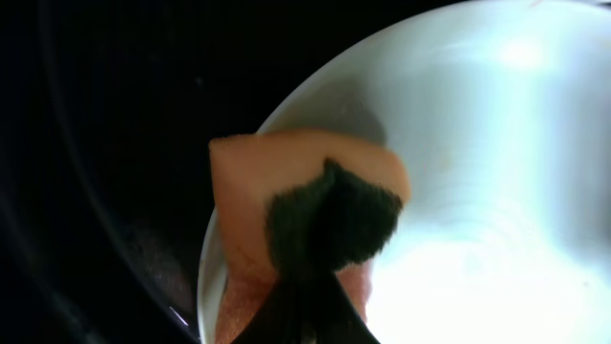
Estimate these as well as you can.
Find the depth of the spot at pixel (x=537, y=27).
approximately 9.3 centimetres
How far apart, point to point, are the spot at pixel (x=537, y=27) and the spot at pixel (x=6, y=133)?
approximately 16.8 centimetres
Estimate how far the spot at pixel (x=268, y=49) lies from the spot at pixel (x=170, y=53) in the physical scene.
approximately 3.1 centimetres
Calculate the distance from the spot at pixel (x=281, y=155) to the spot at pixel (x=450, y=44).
approximately 6.3 centimetres
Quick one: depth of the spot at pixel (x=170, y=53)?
approximately 9.6 centimetres
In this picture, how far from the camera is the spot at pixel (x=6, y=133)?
approximately 9.7 centimetres
